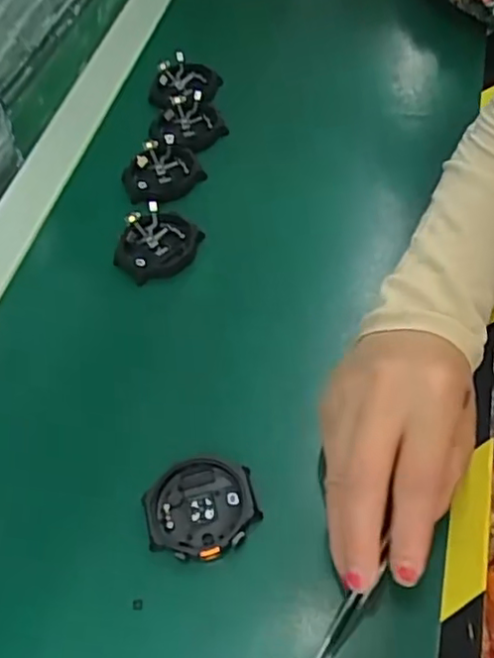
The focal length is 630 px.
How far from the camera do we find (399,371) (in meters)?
0.26

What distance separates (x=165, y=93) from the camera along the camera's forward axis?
1.588 ft

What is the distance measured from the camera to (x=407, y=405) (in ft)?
0.82

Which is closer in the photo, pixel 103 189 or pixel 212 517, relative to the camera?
pixel 212 517

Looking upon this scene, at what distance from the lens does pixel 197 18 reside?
0.58 meters

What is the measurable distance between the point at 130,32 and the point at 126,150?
167 millimetres

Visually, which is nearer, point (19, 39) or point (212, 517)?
point (212, 517)

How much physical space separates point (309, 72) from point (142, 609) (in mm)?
523

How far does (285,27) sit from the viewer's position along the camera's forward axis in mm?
595

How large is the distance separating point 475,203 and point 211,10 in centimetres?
37.2

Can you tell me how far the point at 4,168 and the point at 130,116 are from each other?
10.0 cm

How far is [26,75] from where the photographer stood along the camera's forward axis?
52.7 cm

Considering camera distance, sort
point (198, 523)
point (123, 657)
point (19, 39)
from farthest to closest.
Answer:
point (19, 39) → point (198, 523) → point (123, 657)

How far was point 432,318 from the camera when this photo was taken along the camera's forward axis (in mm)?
301

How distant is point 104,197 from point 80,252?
5.3 centimetres

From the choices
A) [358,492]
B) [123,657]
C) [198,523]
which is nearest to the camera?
[358,492]

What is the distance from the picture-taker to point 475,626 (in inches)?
10.29

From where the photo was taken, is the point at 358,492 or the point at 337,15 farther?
the point at 337,15

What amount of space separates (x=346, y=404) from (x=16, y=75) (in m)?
0.41

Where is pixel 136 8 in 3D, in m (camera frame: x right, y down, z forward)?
(-0.103, -0.298, 0.599)

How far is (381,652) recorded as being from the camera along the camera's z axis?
0.26 metres

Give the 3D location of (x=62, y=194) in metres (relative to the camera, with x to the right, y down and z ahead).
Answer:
(-0.147, -0.107, 0.509)

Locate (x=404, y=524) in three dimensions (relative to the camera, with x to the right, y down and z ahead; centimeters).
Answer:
(6.3, 7.9, 24.8)
